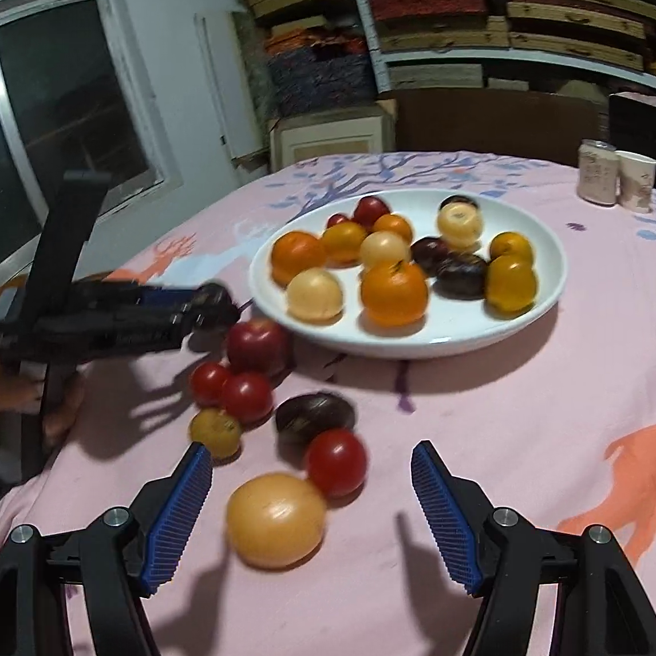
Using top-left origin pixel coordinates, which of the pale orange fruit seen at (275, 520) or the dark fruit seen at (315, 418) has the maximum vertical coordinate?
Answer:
the pale orange fruit
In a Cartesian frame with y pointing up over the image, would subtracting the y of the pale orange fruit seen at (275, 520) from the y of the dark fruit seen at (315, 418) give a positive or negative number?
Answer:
positive
